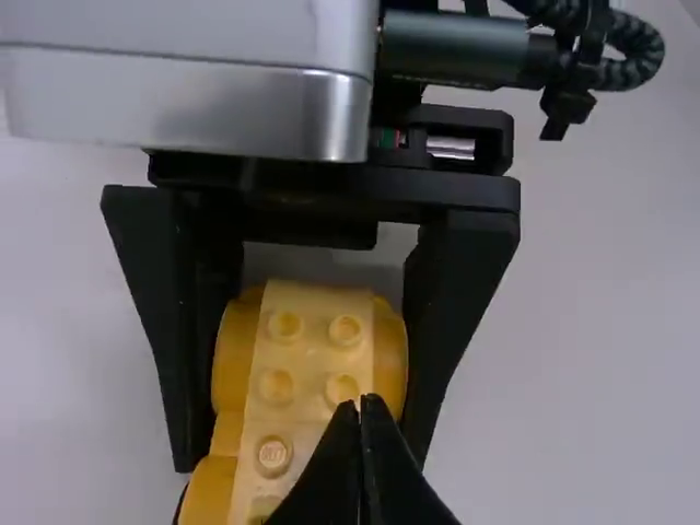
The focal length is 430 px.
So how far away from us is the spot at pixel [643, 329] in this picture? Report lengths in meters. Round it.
0.18 m
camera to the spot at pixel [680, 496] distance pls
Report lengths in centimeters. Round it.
15 cm
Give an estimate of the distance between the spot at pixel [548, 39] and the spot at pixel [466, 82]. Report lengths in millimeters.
17 mm
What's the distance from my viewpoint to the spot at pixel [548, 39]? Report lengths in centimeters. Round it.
8 cm
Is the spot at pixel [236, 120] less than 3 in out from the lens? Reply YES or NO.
YES
